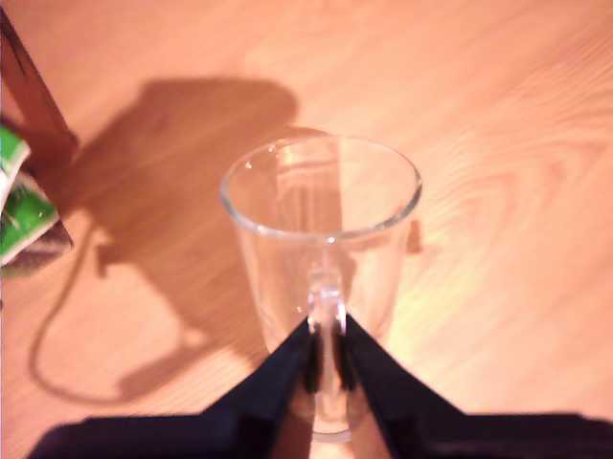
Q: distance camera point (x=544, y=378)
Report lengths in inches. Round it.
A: 10 in
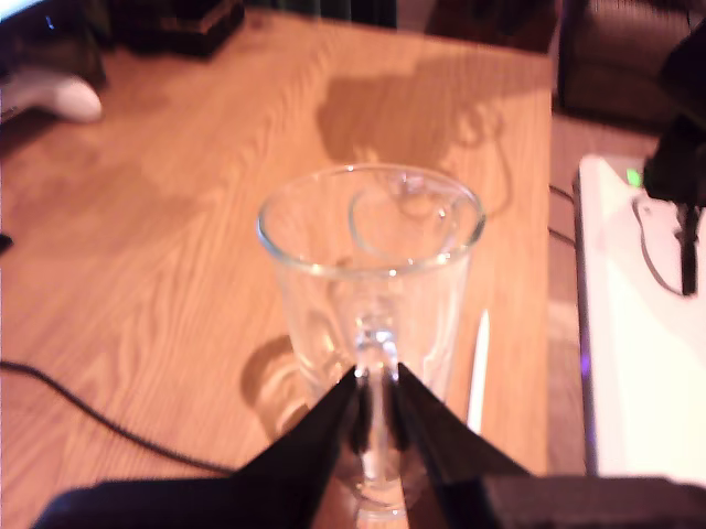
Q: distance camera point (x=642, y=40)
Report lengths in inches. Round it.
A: 64 in
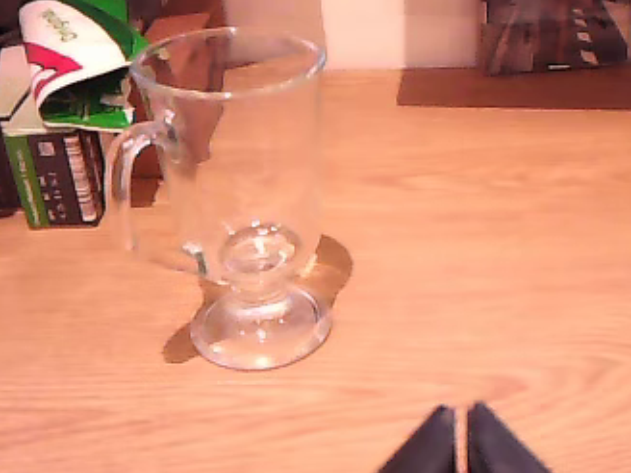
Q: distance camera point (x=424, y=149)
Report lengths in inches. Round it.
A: 19 in
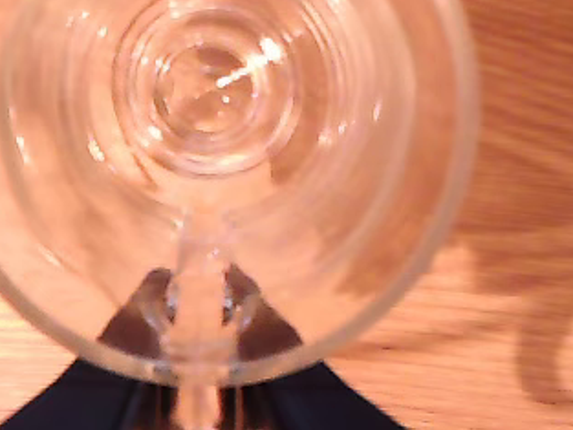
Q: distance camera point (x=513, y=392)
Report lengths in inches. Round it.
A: 9 in
